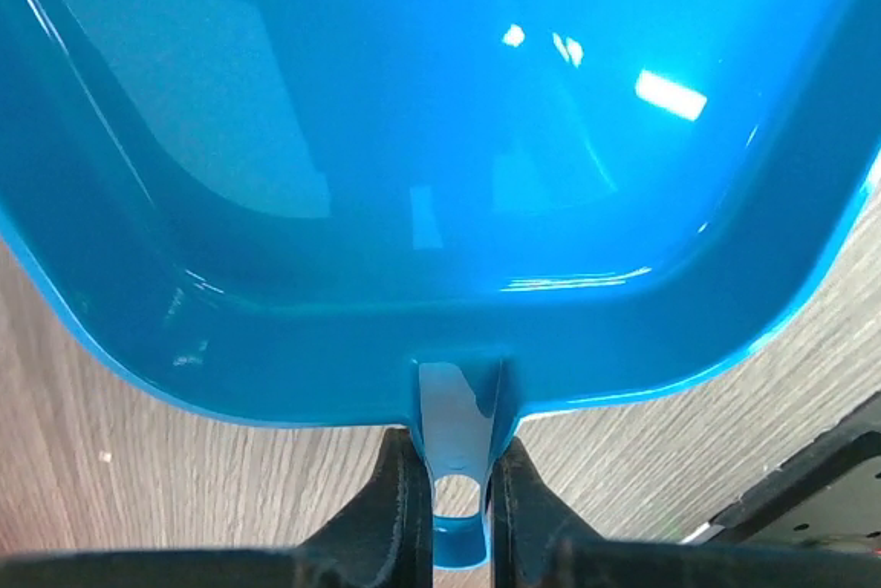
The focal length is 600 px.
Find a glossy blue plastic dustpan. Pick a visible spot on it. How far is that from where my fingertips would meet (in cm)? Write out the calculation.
Where the fingertips would meet: pixel (462, 441), depth: about 14.9 cm
Glossy blue plastic dustpan: pixel (445, 218), depth: about 11.3 cm
Forward = object depth - fingertip depth = 11.3 - 14.9 = -3.6 cm
Right of the fingertips: about -0.2 cm
Down from the fingertips: about -4.6 cm
Total distance = sqrt(forward^2 + right^2 + down^2) = sqrt((-3.6)^2 + (-0.2)^2 + (-4.6)^2) = 5.8 cm
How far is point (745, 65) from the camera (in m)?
0.097
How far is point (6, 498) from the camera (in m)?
0.181
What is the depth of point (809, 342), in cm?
16.3
